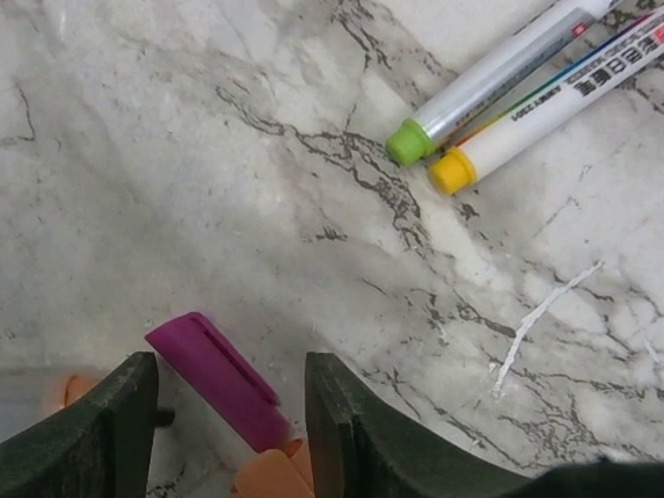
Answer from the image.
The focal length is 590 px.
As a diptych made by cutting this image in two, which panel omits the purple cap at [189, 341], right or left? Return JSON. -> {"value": "right"}
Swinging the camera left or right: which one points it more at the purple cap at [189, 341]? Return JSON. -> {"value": "left"}
